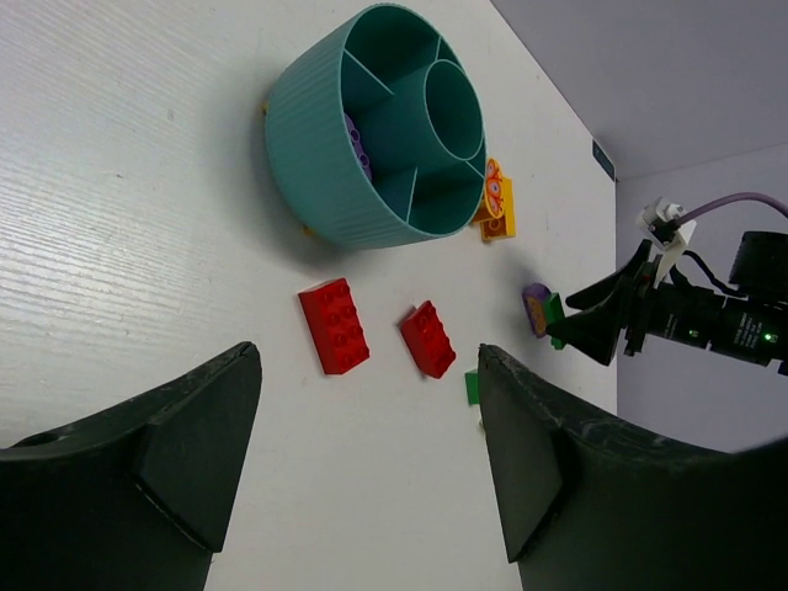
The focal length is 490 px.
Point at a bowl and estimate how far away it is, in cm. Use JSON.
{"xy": [314, 161], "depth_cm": 28.3}
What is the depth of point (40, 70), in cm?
24.0
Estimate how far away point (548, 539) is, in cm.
8.4
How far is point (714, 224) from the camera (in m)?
0.827
